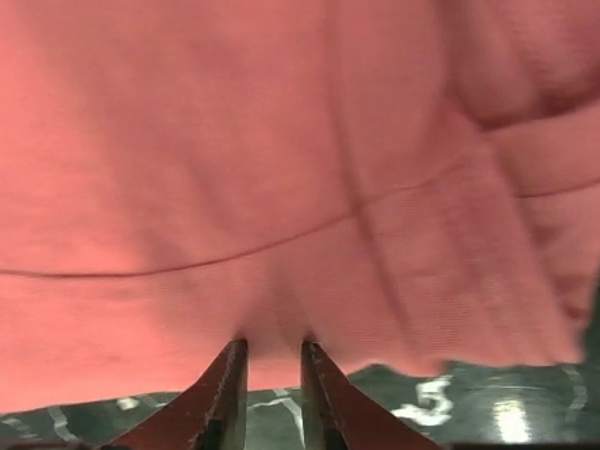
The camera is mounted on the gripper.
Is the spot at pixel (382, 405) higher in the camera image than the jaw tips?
No.
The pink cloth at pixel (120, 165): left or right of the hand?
Going by the photo, left.
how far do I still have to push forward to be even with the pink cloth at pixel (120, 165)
4.5 cm along the approach axis.
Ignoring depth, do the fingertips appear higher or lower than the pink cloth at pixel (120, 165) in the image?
In the image, the fingertips appear lower than the pink cloth at pixel (120, 165).
